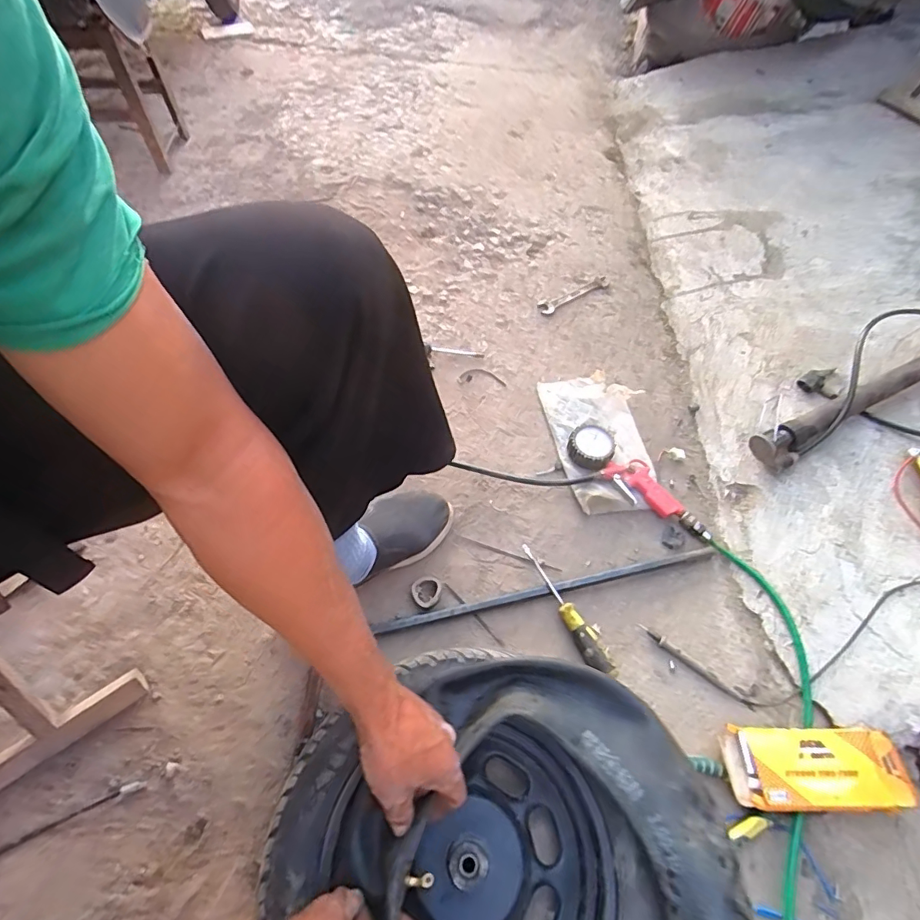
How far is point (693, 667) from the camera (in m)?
0.629
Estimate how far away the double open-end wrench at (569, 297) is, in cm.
102.3
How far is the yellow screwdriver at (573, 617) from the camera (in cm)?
66.2
